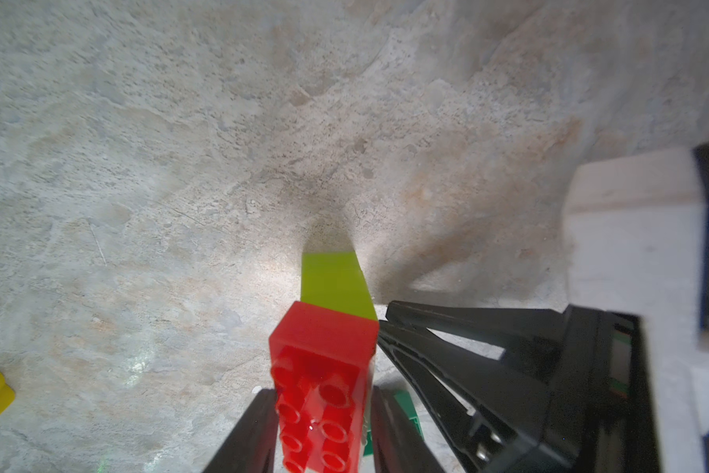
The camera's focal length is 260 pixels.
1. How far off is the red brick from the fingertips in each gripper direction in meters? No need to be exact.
Move the gripper 0.00 m to the left, 0.02 m up and 0.01 m back.
